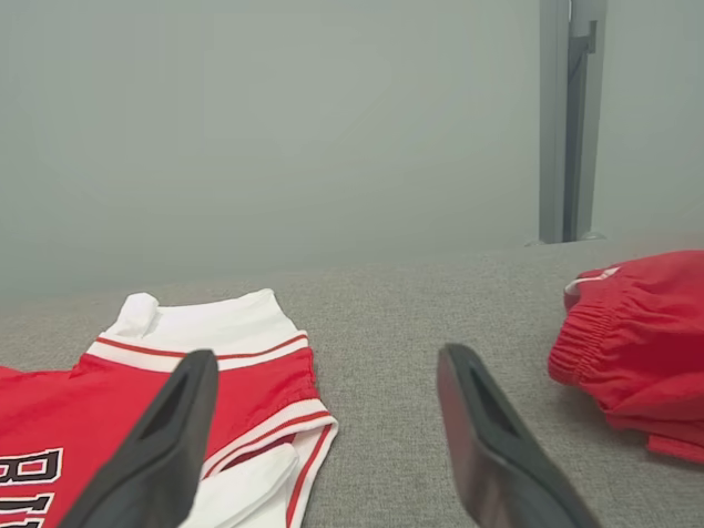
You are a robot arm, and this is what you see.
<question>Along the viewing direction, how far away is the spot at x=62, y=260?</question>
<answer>81.7 cm.</answer>
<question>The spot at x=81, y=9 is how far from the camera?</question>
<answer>66.3 cm.</answer>
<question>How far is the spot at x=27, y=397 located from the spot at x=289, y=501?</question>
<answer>19.8 cm.</answer>
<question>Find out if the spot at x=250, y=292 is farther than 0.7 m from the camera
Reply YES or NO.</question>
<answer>NO.</answer>
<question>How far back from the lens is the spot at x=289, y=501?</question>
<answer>23.7 cm.</answer>
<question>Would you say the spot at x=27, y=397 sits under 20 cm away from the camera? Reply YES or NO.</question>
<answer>NO.</answer>
